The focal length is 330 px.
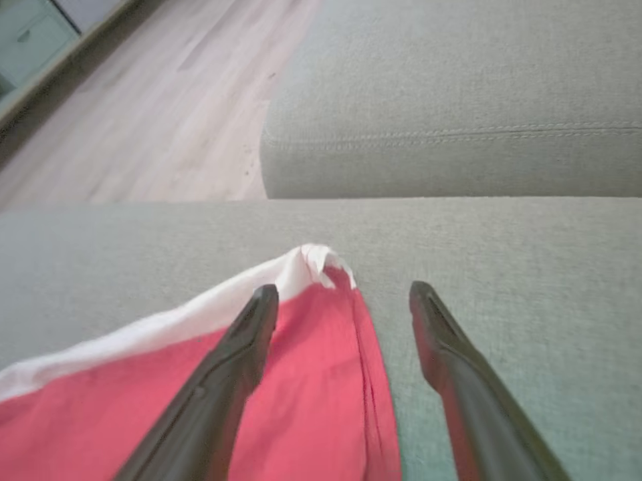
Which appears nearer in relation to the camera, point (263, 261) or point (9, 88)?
point (263, 261)

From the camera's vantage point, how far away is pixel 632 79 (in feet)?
0.817

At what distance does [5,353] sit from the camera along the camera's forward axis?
256 mm

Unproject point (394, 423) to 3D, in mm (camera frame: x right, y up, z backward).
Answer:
(32, -79, -135)

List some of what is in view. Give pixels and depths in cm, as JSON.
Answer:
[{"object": "garment", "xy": [312, 373], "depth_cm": 15.9}, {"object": "grey back cushion", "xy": [513, 101], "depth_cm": 28.4}]

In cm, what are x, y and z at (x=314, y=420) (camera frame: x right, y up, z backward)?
(-0.3, -8.1, -14.2)

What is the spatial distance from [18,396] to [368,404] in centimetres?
22.0

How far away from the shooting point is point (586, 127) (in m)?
0.259

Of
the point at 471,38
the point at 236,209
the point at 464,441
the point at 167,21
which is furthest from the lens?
the point at 167,21

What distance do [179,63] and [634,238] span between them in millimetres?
1818

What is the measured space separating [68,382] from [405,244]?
0.734ft

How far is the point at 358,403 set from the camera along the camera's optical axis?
14.3cm

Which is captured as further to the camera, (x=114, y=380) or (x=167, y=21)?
(x=167, y=21)

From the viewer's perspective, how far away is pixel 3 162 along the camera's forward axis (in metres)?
1.669

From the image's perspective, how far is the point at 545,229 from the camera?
17.9cm

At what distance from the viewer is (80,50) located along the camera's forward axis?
201.8cm

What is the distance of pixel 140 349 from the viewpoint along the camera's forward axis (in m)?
0.193

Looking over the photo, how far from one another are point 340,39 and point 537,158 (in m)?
0.274
